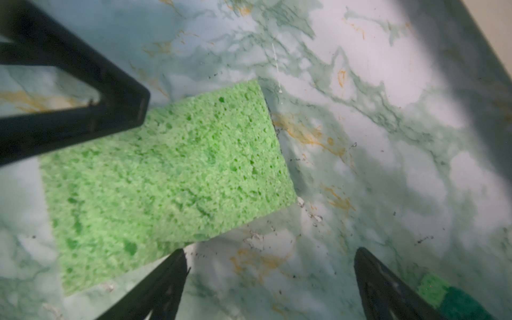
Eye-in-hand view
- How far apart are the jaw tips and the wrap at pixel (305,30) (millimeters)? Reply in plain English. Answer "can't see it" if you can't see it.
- can't see it
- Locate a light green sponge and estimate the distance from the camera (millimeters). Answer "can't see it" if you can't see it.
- (166,177), 92 mm
